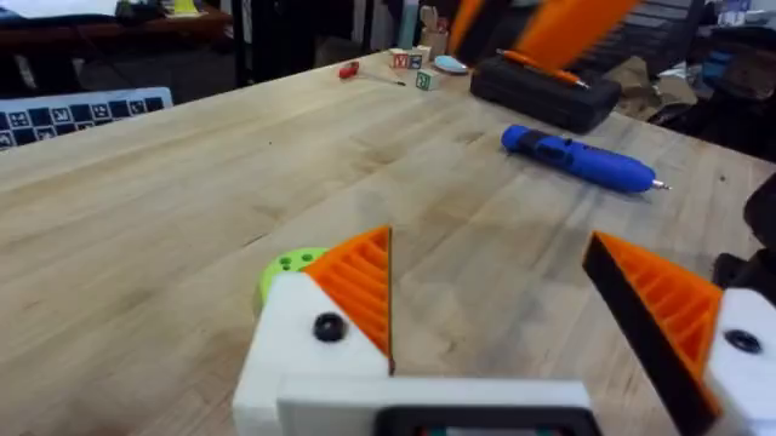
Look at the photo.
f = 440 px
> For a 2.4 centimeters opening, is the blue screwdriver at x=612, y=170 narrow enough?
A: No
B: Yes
A
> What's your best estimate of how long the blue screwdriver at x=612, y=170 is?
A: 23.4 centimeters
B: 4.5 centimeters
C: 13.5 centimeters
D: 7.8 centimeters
A
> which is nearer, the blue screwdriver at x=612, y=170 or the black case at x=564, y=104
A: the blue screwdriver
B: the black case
A
